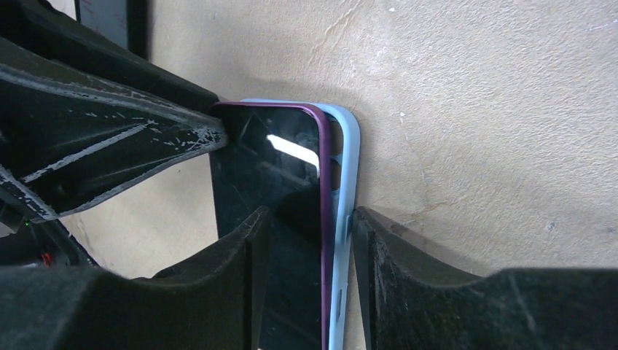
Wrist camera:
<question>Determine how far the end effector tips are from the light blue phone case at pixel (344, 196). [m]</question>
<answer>About 0.020 meters</answer>
